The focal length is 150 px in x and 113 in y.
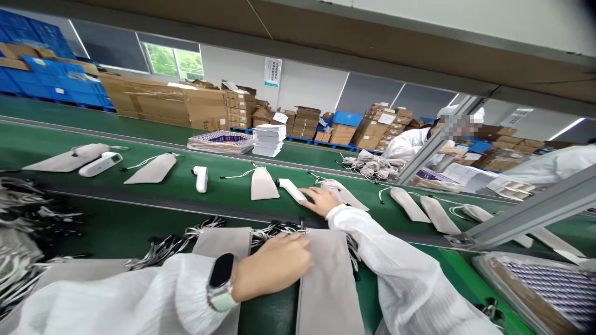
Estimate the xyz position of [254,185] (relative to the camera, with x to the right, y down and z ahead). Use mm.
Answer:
(-149, 68, 454)

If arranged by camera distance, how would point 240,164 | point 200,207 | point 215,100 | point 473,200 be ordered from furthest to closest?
1. point 215,100
2. point 473,200
3. point 240,164
4. point 200,207

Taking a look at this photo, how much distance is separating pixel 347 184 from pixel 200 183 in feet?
1.673

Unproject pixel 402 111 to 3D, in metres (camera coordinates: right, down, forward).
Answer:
(1.988, -1.504, 2.874)

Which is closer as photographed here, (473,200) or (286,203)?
(286,203)

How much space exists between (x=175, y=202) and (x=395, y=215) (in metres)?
0.622

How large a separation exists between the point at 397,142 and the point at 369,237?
0.952 metres

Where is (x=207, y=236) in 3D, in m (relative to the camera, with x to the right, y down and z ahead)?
(-0.161, 0.152, 0.245)

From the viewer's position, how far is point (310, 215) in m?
0.374

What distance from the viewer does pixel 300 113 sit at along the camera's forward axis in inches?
116.32

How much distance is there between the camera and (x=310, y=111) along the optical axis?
9.369ft

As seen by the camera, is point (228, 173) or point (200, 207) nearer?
point (200, 207)

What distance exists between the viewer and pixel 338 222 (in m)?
0.294

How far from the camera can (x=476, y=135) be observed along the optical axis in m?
3.231

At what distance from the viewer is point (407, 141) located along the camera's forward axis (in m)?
0.942

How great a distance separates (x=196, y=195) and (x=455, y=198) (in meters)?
1.011

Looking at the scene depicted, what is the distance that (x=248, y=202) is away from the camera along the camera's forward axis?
0.397 meters

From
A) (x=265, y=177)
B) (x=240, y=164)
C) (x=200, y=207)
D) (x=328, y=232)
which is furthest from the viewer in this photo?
(x=240, y=164)

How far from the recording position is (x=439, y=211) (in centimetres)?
47.5

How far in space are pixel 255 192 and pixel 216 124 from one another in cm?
111.8

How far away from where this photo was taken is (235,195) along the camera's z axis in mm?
417

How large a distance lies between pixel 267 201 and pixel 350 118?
3.073 metres
